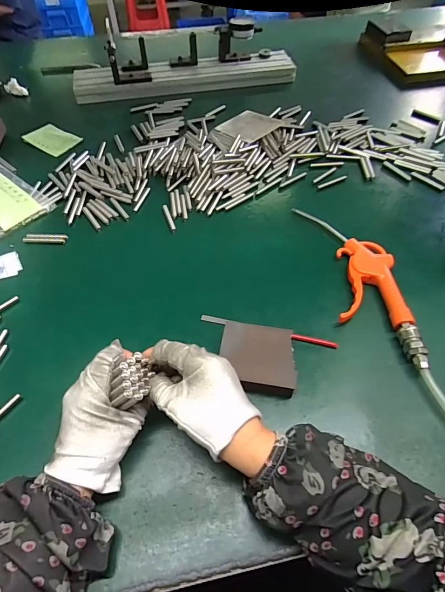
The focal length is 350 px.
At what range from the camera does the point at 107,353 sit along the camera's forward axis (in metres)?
0.318

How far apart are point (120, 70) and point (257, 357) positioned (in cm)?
73.9

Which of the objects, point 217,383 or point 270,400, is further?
point 270,400

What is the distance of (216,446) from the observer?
274mm

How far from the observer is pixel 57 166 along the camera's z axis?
627 millimetres

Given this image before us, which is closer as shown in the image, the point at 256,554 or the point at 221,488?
the point at 256,554

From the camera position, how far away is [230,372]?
0.308 meters

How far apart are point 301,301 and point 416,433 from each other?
7.46 inches

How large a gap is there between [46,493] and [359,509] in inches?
9.05

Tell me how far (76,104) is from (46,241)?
437 millimetres

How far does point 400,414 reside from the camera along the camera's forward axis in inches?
14.20

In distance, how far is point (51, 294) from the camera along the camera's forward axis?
17.99 inches

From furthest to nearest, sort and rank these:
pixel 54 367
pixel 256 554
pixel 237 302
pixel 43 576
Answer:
pixel 237 302 > pixel 54 367 > pixel 256 554 > pixel 43 576

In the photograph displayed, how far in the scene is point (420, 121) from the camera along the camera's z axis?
71.8 centimetres

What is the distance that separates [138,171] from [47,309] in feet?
0.965

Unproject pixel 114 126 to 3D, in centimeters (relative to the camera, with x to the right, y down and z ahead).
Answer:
(-21.6, -34.1, 71.1)

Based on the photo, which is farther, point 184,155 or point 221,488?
point 184,155

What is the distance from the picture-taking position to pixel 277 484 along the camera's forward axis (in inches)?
10.31

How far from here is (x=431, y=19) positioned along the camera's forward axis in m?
1.094

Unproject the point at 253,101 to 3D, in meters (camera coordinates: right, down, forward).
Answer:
(0.067, -0.426, 0.776)

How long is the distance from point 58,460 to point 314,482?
0.671 ft

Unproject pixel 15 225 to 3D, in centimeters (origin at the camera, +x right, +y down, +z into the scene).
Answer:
(-31.1, -10.6, 53.1)

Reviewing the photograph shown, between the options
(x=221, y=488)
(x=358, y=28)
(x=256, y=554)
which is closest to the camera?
(x=256, y=554)
